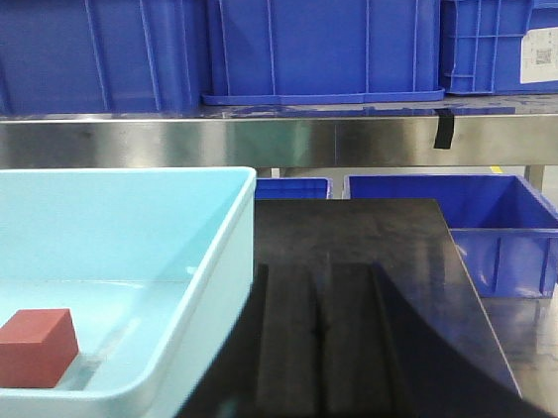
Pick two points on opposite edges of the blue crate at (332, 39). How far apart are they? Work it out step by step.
Real size: about 32.8 cm
Edges: (211, 43), (438, 36)
Apparent size = sqrt((438 - 211)^2 + (43 - 36)^2) = 227 px
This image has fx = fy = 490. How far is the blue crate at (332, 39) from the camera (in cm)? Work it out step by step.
Distance = focal length * real size / apparent size = 490 * 32.8 / 227 = 70.8 cm
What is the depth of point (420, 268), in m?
0.439
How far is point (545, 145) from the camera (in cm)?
55.0
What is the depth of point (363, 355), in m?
0.081
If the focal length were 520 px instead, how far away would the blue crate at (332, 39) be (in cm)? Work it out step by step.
Distance = focal length * real size / apparent size = 520 * 32.8 / 227 = 75.1 cm
